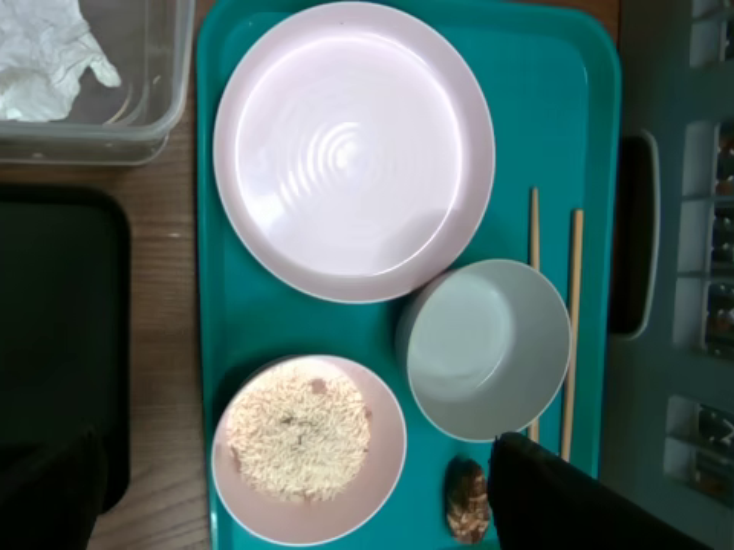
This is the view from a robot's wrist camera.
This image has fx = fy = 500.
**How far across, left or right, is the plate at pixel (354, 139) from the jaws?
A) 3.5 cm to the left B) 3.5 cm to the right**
B

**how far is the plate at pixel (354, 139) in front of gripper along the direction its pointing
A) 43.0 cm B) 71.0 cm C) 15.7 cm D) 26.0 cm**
D

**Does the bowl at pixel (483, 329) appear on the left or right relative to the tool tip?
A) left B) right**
B

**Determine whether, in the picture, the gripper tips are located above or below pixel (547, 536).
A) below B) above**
B

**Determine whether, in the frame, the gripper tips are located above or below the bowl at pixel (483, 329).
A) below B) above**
A

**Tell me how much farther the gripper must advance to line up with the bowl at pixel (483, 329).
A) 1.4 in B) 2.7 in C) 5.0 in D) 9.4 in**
D

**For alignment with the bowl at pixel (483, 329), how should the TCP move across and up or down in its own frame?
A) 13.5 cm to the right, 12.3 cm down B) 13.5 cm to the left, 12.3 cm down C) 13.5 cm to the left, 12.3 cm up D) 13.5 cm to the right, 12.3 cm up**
A

